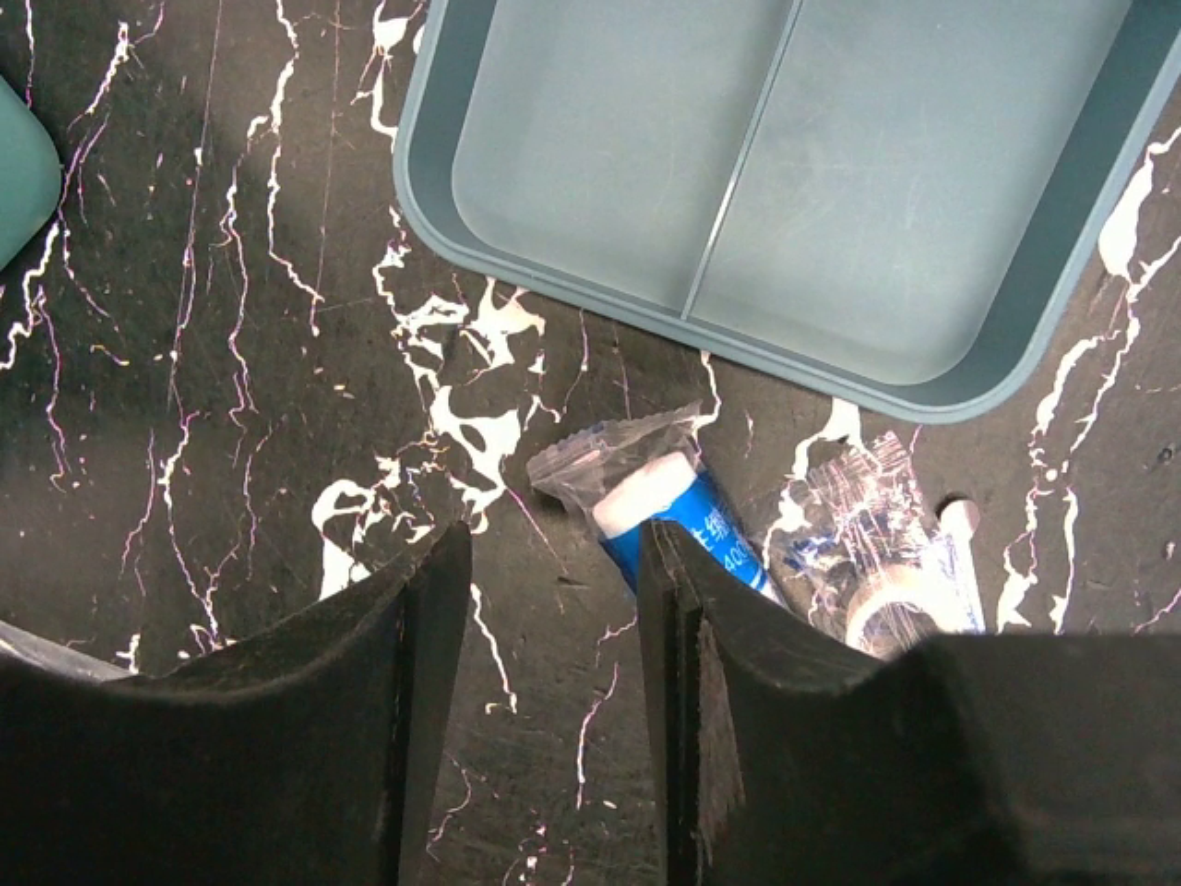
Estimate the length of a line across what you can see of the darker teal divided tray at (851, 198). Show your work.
Physical span: about 15.5 cm
Opposite edges: (406, 210), (1108, 210)
Span in pixels = 1108 - 406 = 702 px
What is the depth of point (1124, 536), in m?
0.192
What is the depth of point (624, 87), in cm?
18.5
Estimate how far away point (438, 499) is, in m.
0.218
